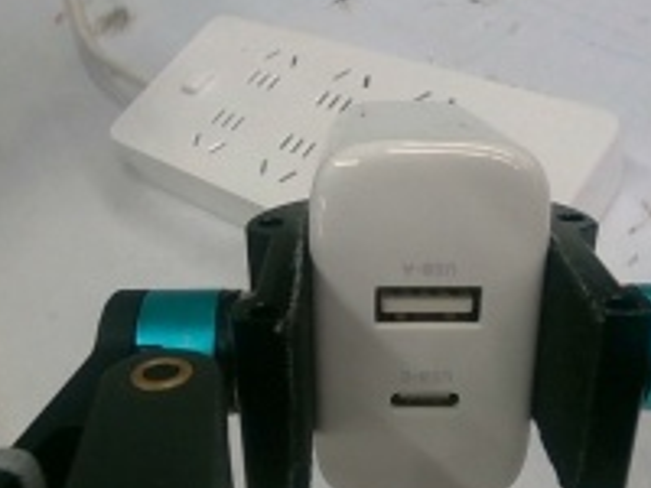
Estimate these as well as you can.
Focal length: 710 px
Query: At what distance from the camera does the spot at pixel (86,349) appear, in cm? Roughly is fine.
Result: 30 cm
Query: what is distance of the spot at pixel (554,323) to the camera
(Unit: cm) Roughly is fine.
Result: 9 cm
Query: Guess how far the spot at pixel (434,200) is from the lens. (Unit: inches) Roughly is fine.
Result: 3 in
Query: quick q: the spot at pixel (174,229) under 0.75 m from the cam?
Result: yes
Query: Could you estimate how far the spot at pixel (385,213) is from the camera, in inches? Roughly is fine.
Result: 4 in
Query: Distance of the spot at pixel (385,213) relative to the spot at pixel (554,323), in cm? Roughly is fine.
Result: 3 cm
